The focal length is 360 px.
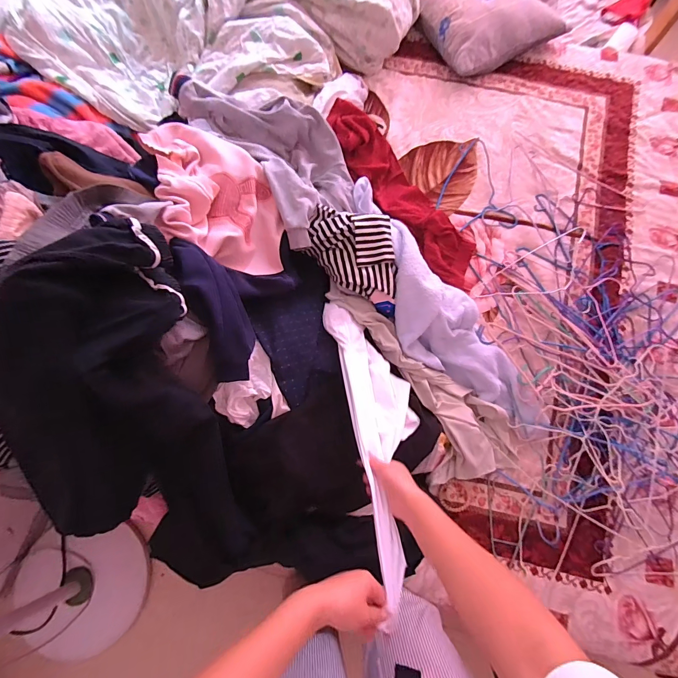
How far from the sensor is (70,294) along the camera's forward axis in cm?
43.4

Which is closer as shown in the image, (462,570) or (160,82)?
(462,570)

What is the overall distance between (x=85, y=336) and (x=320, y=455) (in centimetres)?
50.0

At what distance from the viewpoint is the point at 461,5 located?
123.2cm

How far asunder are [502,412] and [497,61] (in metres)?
1.159

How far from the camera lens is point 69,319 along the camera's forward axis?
435 mm

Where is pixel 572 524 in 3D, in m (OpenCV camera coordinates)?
(0.520, 0.412, 0.804)

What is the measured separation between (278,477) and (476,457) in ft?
1.462

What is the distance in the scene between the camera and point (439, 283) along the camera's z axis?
2.885 ft

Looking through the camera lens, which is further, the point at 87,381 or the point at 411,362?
the point at 411,362

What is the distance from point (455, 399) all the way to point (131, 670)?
4.896 ft

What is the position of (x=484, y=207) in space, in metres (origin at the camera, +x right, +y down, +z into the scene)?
(0.429, -0.387, 1.065)

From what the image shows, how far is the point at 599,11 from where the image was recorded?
1399 mm

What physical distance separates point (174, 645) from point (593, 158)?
2.140 metres

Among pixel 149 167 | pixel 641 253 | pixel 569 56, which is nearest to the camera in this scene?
pixel 149 167

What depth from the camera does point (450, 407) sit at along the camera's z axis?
848 mm

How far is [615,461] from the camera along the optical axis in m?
0.793

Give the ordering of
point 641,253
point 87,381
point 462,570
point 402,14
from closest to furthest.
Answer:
point 462,570 < point 87,381 < point 641,253 < point 402,14

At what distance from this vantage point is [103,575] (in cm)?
117.4

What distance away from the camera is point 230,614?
4.017ft

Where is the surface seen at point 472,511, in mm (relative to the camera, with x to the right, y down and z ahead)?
(304, 392, 823)

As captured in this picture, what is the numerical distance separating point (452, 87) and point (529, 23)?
31.0 cm

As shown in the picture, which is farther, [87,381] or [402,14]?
[402,14]
